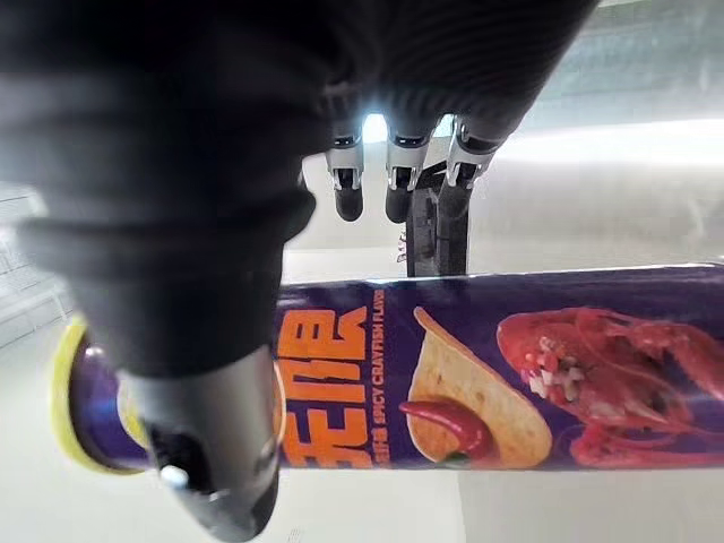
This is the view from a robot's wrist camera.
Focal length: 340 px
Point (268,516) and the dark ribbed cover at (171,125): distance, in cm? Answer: 9.1 cm
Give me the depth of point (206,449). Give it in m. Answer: 0.068 m
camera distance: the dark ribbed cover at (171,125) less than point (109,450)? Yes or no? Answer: Yes
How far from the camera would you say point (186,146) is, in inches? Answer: 1.8 in
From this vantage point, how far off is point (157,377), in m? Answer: 0.061 m
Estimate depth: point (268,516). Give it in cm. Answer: 8.7 cm
